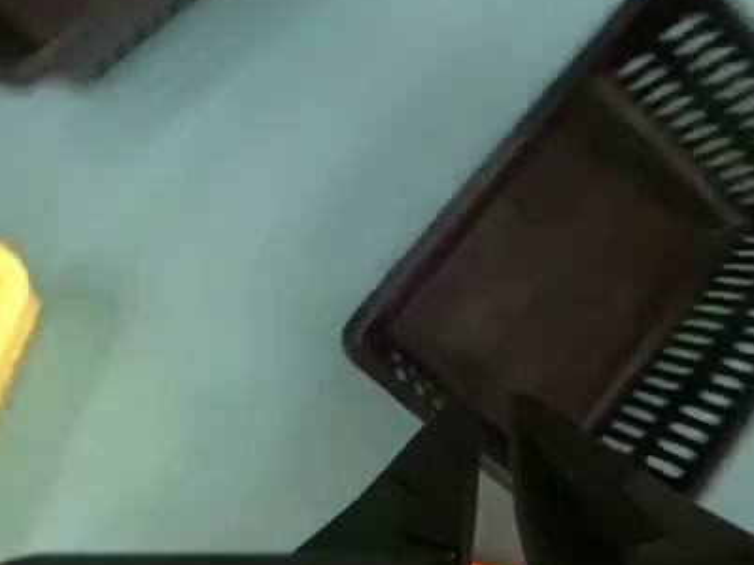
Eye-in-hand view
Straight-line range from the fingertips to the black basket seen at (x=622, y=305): 0.137 meters.
